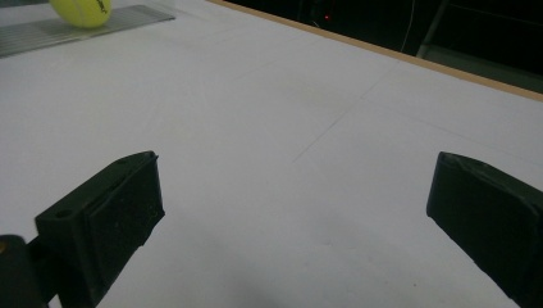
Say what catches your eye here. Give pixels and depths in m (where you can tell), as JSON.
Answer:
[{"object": "ball", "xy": [81, 12]}, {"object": "tray", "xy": [77, 31], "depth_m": 0.347}]

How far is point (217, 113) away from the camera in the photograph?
247 millimetres

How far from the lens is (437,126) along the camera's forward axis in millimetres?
267

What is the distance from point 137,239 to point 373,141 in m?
0.206

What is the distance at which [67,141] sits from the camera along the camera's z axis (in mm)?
202

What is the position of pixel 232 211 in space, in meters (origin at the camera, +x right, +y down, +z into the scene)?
(-0.023, 0.035, 0.169)

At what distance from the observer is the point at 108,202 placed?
6.3cm

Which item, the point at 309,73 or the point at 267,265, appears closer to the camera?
the point at 267,265

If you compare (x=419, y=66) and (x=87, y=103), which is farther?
(x=419, y=66)

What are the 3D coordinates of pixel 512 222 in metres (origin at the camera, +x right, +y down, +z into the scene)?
(0.058, 0.016, 0.066)

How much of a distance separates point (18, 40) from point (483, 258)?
444 mm

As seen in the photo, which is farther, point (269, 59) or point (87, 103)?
point (269, 59)

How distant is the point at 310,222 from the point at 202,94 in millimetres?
169

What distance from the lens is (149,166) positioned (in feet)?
0.265

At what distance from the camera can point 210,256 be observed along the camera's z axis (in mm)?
146

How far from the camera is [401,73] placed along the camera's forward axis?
35.6 cm

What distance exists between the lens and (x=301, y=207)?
0.176m

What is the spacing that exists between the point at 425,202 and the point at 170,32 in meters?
0.376
